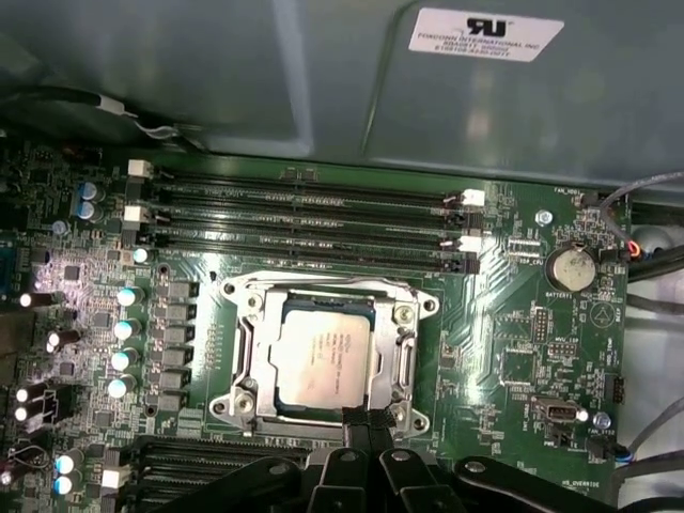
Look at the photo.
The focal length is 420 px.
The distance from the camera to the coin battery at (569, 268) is 197 millimetres.
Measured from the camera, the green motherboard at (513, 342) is 201 millimetres away.
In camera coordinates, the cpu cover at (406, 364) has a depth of 193 millimetres.
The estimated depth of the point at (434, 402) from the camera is 199 millimetres.
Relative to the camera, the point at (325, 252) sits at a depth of 198 millimetres.
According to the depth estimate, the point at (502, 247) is 202 millimetres from the camera.
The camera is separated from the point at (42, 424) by 196 millimetres.
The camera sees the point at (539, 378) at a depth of 201 millimetres.
